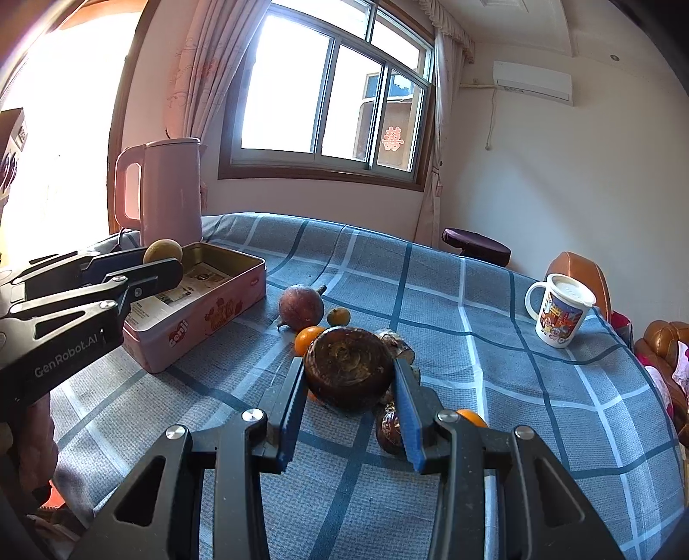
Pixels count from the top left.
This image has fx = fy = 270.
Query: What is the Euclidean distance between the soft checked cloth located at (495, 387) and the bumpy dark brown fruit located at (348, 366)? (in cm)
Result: 21 cm
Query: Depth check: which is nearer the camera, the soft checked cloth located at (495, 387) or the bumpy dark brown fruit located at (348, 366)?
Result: the bumpy dark brown fruit
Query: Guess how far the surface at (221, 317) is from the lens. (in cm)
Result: 27 cm
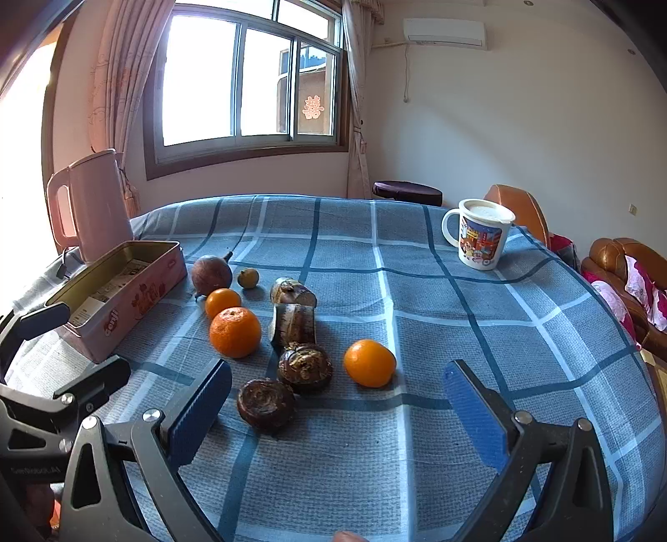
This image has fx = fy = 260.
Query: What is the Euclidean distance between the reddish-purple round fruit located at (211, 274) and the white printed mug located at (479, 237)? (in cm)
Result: 37 cm
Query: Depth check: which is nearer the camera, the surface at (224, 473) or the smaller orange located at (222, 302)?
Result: the surface at (224, 473)
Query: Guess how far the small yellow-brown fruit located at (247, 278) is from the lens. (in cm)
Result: 30 cm
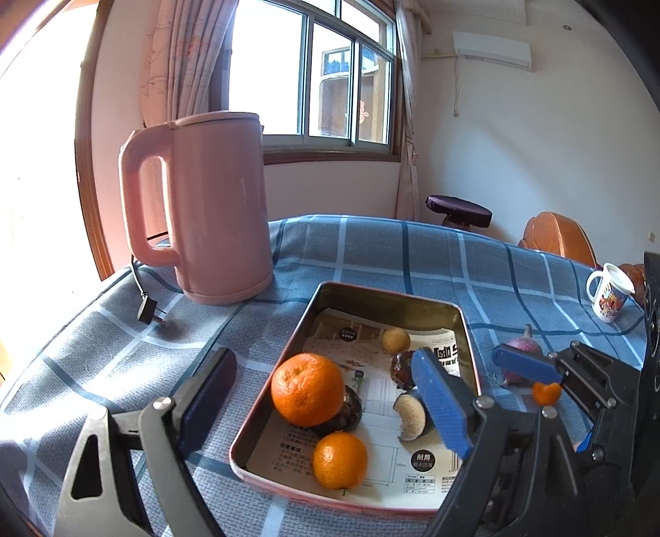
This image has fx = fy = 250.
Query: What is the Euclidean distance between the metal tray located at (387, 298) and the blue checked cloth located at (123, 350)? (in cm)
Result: 29 cm
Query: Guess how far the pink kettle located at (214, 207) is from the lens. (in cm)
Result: 25 cm
